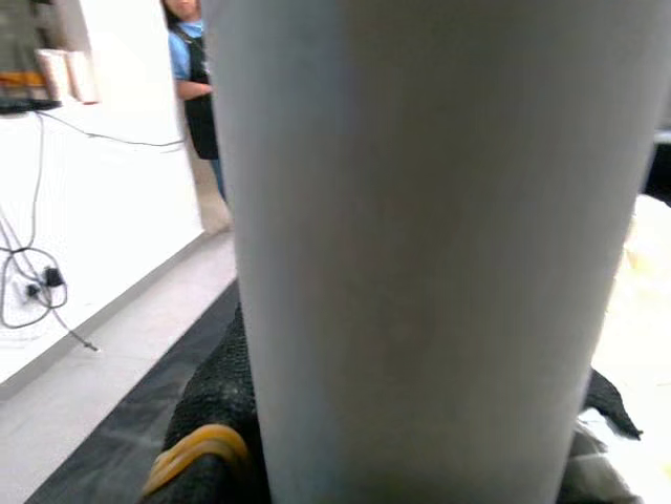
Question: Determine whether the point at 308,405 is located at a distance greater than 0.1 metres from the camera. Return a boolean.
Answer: False

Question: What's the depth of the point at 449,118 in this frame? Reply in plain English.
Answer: The depth of the point at 449,118 is 0.040 metres.

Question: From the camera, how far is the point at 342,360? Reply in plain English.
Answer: The picture puts the point at 342,360 at a depth of 0.052 metres.

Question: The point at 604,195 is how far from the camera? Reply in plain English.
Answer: The estimated depth of the point at 604,195 from the camera is 0.045 metres.

